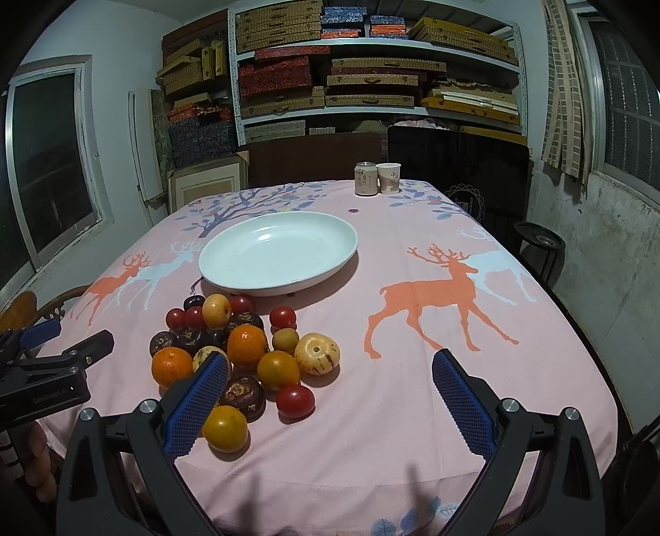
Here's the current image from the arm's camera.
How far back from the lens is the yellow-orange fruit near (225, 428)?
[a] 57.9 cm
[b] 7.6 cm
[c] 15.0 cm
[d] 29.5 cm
[c]
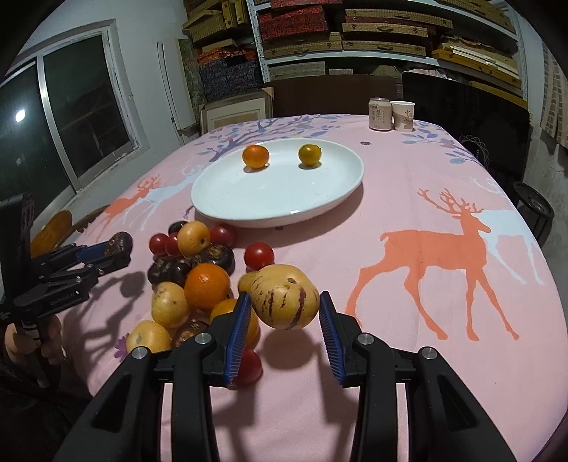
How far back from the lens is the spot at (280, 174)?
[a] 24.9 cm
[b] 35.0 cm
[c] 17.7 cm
[b]
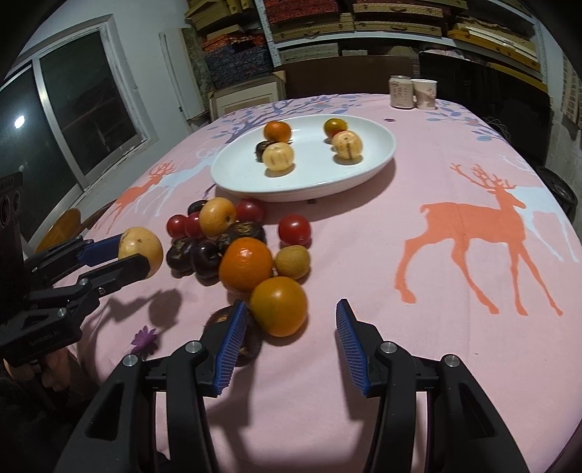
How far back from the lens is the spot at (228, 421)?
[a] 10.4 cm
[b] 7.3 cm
[a]
